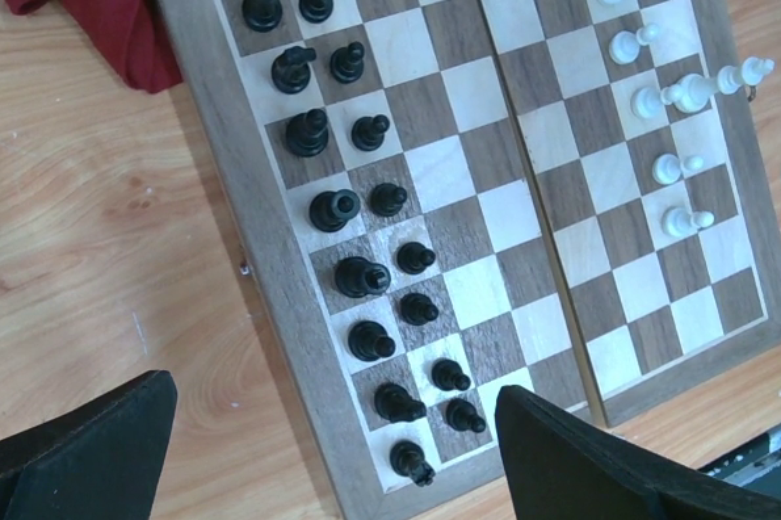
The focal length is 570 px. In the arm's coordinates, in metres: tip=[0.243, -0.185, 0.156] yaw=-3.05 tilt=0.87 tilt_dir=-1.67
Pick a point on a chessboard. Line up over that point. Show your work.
Chessboard: pixel (470, 265)
Going straight down, the gripper lands at: (280, 353)
Error right in the picture ≈ 0.093 m
Error up in the picture ≈ 0.044 m
Picture right, in the arm's axes = (cos(yaw), sin(yaw)) = (cos(-3.05), sin(-3.05)) = (-0.996, -0.091)
Picture up, in the arm's axes = (-sin(yaw), cos(yaw)) = (0.091, -0.996)
Move = error right × picture right + error up × picture up = 0.093 × (-0.996, -0.091) + 0.044 × (0.091, -0.996) = (-0.089, -0.052) m
Goal = tip + move = (0.243, -0.185) + (-0.089, -0.052) = (0.154, -0.237) m
Distance to move = √((-0.089)² + (-0.052)²) = 0.103 m
Already lined up (within 0.02 m)? 0.103 ≥ 0.02, so no
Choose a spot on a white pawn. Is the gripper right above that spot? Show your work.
White pawn: pixel (683, 222)
Going straight down, the gripper lands at: (280, 353)
Error right in the picture ≈ 0.212 m
Error up in the picture ≈ 0.071 m
Picture right, in the arm's axes = (cos(yaw), sin(yaw)) = (cos(-3.05), sin(-3.05)) = (-0.996, -0.091)
Picture up, in the arm's axes = (-sin(yaw), cos(yaw)) = (0.091, -0.996)
Move = error right × picture right + error up × picture up = 0.212 × (-0.996, -0.091) + 0.071 × (0.091, -0.996) = (-0.205, -0.090) m
Goal = tip + move = (0.243, -0.185) + (-0.205, -0.090) = (0.038, -0.275) m
Distance to move = √((-0.205)² + (-0.090)²) = 0.224 m
Lined up (within 0.02 m)? 0.224 ≥ 0.02, so no
